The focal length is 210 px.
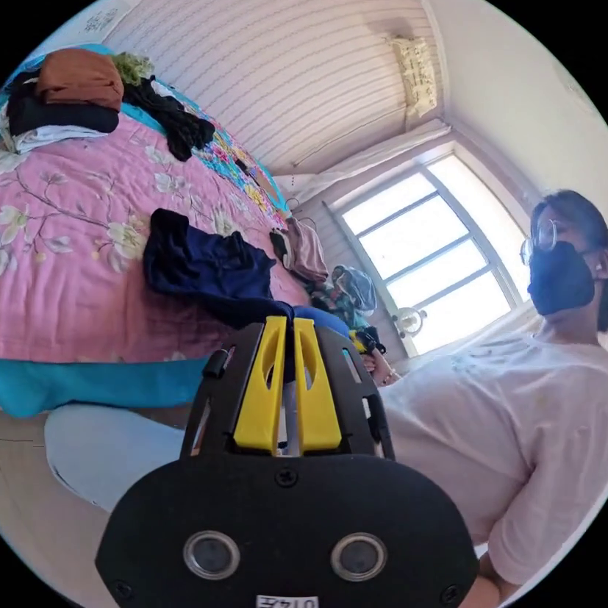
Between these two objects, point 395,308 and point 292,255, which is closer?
point 292,255

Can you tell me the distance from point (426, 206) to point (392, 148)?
83.8 cm

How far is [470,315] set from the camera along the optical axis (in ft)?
5.658

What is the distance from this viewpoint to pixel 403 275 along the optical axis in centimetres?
214.4

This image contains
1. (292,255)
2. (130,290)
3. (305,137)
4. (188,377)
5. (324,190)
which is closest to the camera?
(130,290)

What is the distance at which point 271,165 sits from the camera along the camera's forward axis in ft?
6.963

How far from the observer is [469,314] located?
1736 mm

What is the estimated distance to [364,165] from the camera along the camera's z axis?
211.7cm

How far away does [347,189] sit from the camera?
92.66 inches

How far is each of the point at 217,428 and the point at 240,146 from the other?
2286 mm

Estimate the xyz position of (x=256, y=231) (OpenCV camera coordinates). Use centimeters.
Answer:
(-22.2, -34.9, 94.1)

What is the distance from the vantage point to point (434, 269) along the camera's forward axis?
2.006m

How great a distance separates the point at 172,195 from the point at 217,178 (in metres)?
0.451

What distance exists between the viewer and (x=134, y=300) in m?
0.283

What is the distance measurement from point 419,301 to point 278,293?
181.9cm

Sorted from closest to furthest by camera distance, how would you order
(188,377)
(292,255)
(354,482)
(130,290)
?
(354,482) < (130,290) < (188,377) < (292,255)

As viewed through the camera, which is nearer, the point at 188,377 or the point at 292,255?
the point at 188,377

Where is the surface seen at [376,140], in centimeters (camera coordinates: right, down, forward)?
(95.9, -213.9, 214.4)

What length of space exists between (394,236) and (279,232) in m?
1.748

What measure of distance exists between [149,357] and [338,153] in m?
2.875

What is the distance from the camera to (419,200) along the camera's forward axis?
217.5 cm

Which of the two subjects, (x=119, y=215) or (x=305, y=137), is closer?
(x=119, y=215)

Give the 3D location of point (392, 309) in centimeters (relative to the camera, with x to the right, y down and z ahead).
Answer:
(94.7, 4.6, 209.3)
